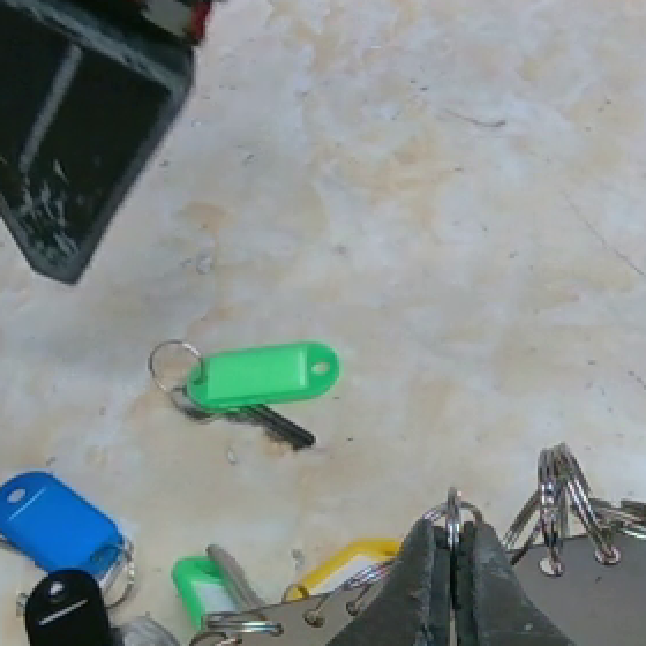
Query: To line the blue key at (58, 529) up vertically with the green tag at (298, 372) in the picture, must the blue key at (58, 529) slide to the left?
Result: no
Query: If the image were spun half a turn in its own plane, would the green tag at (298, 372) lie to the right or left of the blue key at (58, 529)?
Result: left
